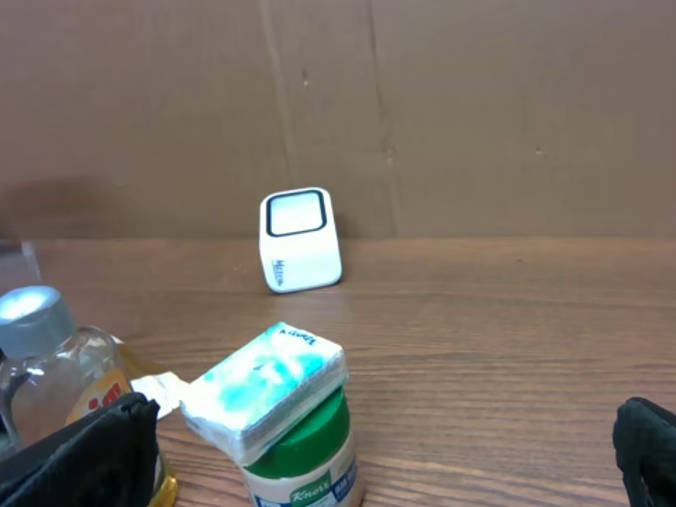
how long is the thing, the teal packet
0.075 metres.
